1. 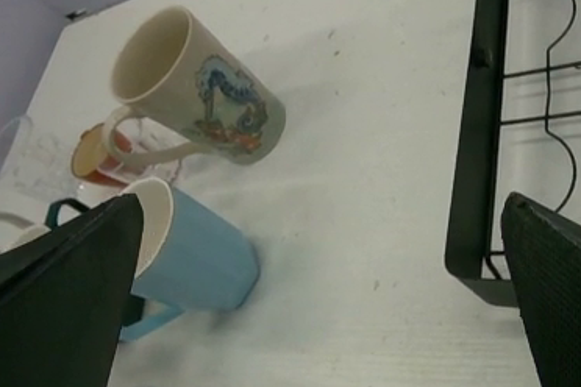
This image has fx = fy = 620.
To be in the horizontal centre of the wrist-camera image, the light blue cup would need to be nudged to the right.
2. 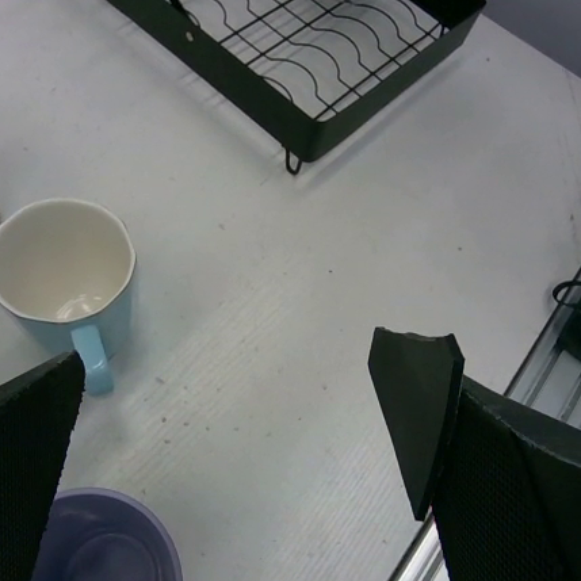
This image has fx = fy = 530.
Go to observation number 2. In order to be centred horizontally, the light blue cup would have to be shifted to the right.
